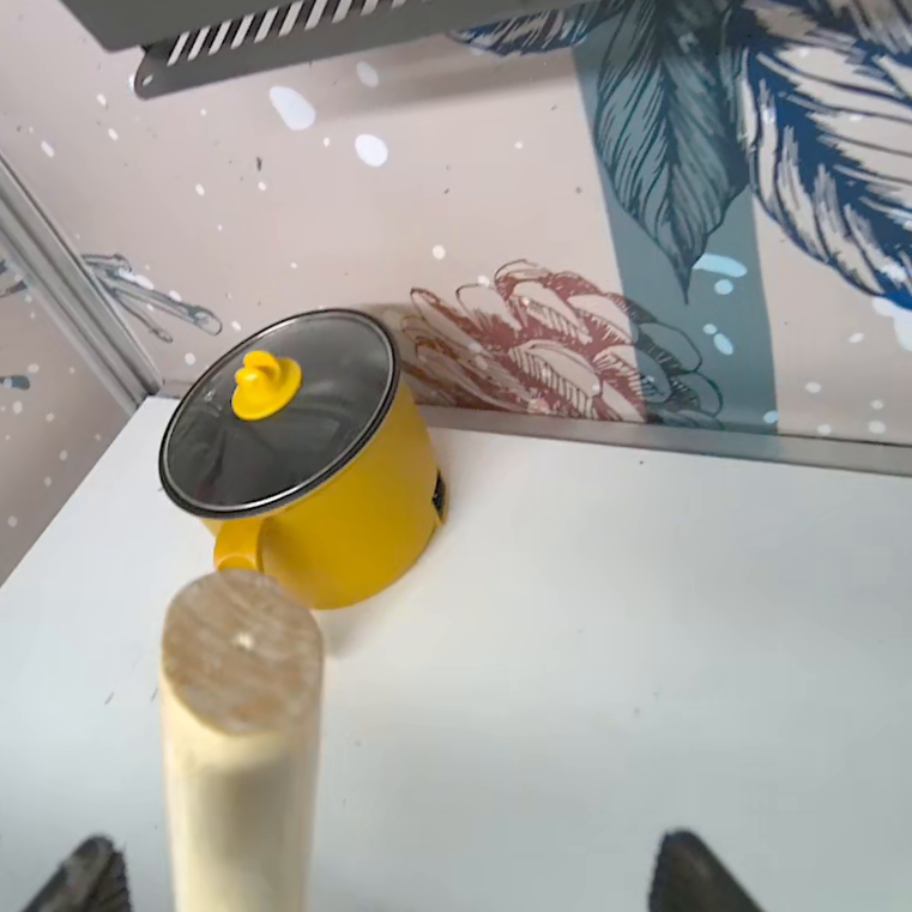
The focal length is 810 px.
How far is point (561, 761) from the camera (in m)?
0.430
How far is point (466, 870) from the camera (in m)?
0.413
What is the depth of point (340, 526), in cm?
49.5
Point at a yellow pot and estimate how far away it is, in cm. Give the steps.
Position in the image: (294, 459)
Edges: (250, 339), (350, 604)
Size in pixels = sqrt((350 - 250)^2 + (604 - 339)^2) = 283 px
True size: about 17.5 cm
Distance = focal length * true size / size in pixels = 810 * 17.5 / 283 = 50.1 cm
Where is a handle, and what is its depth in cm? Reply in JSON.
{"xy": [239, 538], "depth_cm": 46.6}
